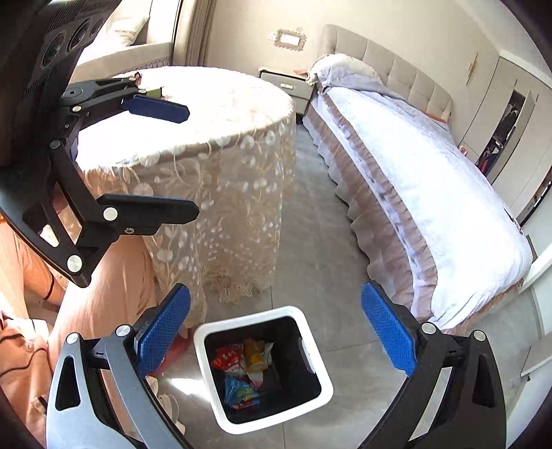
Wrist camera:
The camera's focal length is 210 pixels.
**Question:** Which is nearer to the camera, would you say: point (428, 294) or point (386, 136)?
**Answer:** Point (428, 294).

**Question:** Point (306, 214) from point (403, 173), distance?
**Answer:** 490mm.

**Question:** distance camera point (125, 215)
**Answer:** 80mm.

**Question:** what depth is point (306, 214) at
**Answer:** 1000mm.

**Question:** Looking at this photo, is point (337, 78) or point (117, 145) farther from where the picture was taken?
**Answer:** Point (337, 78).

